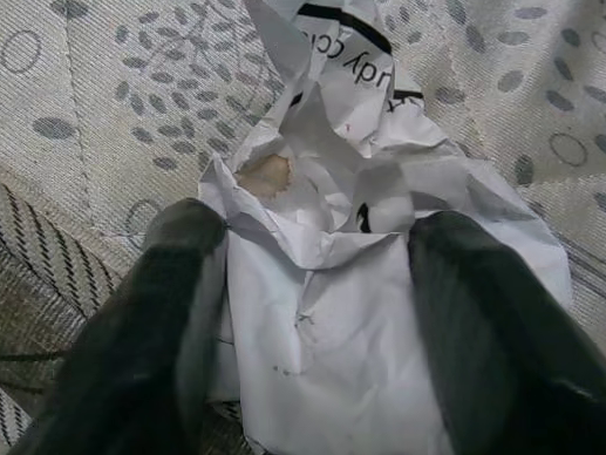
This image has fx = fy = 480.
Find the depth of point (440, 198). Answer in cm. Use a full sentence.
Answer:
The estimated depth of point (440, 198) from the camera is 11.1 centimetres.
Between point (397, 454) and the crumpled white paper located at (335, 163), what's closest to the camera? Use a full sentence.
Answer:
Measured from the camera, the closer of point (397, 454) and the crumpled white paper located at (335, 163) is point (397, 454).
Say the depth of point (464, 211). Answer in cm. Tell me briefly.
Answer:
The camera depth at point (464, 211) is 11.2 centimetres.
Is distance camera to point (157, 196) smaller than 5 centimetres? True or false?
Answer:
False.
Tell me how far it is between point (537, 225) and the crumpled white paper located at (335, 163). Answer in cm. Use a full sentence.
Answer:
As the crow flies, point (537, 225) to the crumpled white paper located at (335, 163) is 5.0 centimetres.
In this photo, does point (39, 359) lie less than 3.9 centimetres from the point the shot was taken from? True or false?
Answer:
False.
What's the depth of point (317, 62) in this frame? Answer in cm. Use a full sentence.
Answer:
From the viewpoint of this photo, point (317, 62) is 10.4 centimetres away.
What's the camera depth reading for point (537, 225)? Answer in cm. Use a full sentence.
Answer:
Seen from the camera, point (537, 225) lies at a depth of 11.5 centimetres.
